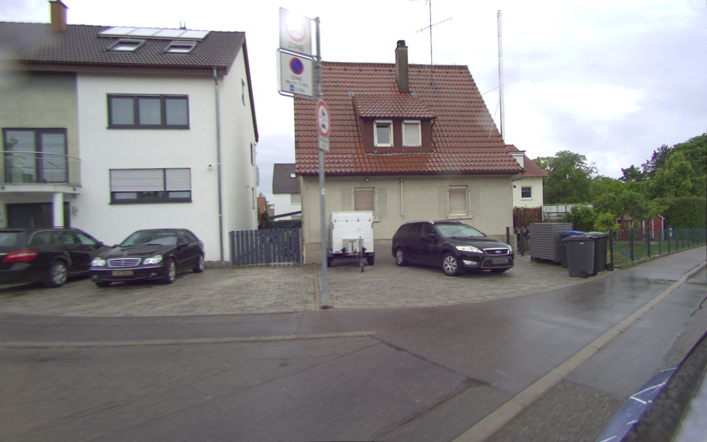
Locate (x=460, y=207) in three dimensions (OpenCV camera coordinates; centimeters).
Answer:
(479, -36, 1564)

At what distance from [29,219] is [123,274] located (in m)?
8.46

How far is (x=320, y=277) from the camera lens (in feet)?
32.7

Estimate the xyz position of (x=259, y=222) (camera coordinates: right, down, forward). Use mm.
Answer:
(-7192, 447, 29483)

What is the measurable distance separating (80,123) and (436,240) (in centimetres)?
1338

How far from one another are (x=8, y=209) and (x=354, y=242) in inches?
502

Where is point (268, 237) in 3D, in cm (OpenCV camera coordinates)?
(-319, 80, 1460)

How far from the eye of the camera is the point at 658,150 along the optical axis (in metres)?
59.2

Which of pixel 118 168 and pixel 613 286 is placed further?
pixel 118 168

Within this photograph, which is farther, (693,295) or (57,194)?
(57,194)

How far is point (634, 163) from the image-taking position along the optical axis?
76.1 meters

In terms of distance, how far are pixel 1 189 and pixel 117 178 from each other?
3225 mm

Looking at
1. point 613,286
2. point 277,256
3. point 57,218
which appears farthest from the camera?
point 277,256

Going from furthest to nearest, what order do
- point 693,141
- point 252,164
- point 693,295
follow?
1. point 693,141
2. point 252,164
3. point 693,295

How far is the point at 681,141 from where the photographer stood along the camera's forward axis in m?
66.1

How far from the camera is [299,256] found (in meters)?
14.7

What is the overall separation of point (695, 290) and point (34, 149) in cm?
1988

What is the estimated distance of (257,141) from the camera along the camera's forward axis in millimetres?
26055

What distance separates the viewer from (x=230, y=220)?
583 inches

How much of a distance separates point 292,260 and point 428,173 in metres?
6.58

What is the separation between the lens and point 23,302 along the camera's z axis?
744 centimetres

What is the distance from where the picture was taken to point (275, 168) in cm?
4969
